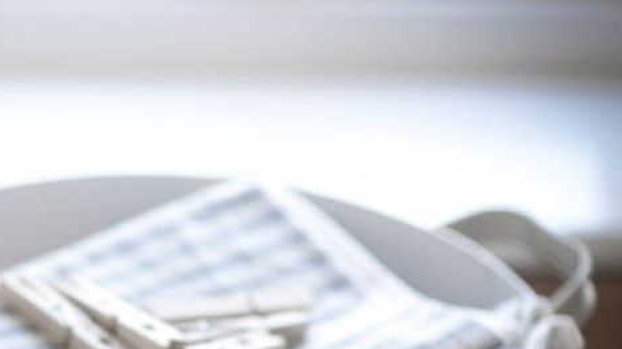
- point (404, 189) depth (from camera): 1.6 m
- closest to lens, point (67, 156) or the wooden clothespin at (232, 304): the wooden clothespin at (232, 304)
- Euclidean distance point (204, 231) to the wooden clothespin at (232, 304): 0.1 m
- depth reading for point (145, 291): 1.3 m
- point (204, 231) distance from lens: 1.3 m
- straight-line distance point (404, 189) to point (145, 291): 0.4 m
